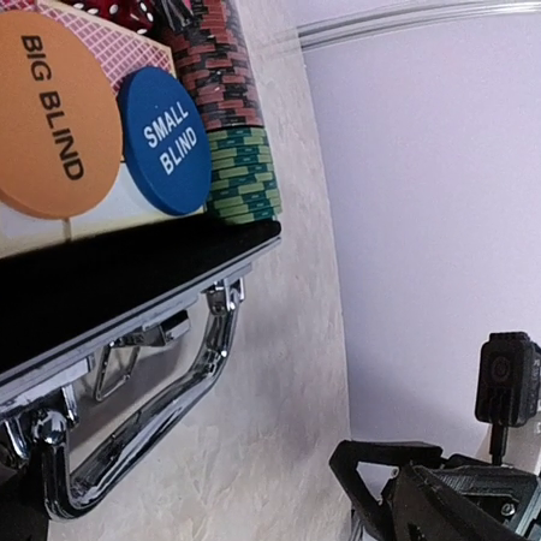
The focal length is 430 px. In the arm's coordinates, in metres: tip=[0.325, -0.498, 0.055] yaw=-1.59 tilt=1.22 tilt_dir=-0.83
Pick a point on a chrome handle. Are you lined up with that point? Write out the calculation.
Chrome handle: pixel (71, 495)
Where the gripper would land, going straight down: (113, 485)
Error right in the image ≈ -0.016 m
Error up in the image ≈ 0.000 m
Image right, in the arm's axes = (cos(yaw), sin(yaw)) = (cos(-1.59), sin(-1.59)) = (-0.019, -1.000)
Image up, in the arm's axes = (-sin(yaw), cos(yaw)) = (1.000, -0.019)
Move = error right × image right + error up × image up = -0.016 × (-0.019, -1.000) + 0.000 × (1.000, -0.019) = (0.000, 0.016) m
Goal = tip + move = (0.325, -0.498) + (0.000, 0.016) = (0.325, -0.482) m
Distance to move = √(0.000² + 0.016²) = 0.016 m
Lined up (within 0.02 m)? 0.016 < 0.02, so yes
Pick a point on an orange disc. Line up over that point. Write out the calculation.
Orange disc: pixel (36, 108)
Where the gripper would land, going straight down: (113, 485)
Error right in the image ≈ -0.051 m
Error up in the image ≈ 0.082 m
Image right, in the arm's axes = (cos(yaw), sin(yaw)) = (cos(-1.59), sin(-1.59)) = (-0.019, -1.000)
Image up, in the arm's axes = (-sin(yaw), cos(yaw)) = (1.000, -0.019)
Move = error right × image right + error up × image up = -0.051 × (-0.019, -1.000) + 0.082 × (1.000, -0.019) = (0.083, 0.049) m
Goal = tip + move = (0.325, -0.498) + (0.083, 0.049) = (0.408, -0.449) m
Distance to move = √(0.083² + 0.049²) = 0.096 m
Lined up already (within 0.02 m)? 0.096 ≥ 0.02, so no
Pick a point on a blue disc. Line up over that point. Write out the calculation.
Blue disc: pixel (167, 155)
Where the gripper would land, going straight down: (113, 485)
Error right in the image ≈ -0.002 m
Error up in the image ≈ 0.095 m
Image right, in the arm's axes = (cos(yaw), sin(yaw)) = (cos(-1.59), sin(-1.59)) = (-0.019, -1.000)
Image up, in the arm's axes = (-sin(yaw), cos(yaw)) = (1.000, -0.019)
Move = error right × image right + error up × image up = -0.002 × (-0.019, -1.000) + 0.095 × (1.000, -0.019) = (0.095, 0.000) m
Goal = tip + move = (0.325, -0.498) + (0.095, 0.000) = (0.420, -0.498) m
Distance to move = √(0.095² + 0.000²) = 0.095 m
Lined up already (within 0.02 m)? 0.095 ≥ 0.02, so no
